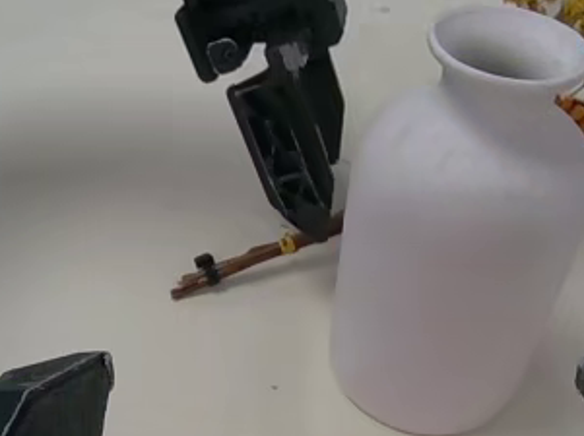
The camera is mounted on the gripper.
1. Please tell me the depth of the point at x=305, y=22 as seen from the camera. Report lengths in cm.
Maybe 28.6 centimeters.
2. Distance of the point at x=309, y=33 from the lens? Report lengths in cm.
The point at x=309, y=33 sits about 28.9 centimeters away.
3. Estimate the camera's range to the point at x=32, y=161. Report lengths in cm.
About 39.2 centimeters from the camera.
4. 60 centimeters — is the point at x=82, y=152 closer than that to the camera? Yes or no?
yes
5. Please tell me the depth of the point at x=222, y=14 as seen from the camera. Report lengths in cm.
The point at x=222, y=14 sits about 28.1 centimeters away.
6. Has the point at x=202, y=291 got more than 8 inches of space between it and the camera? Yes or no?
yes
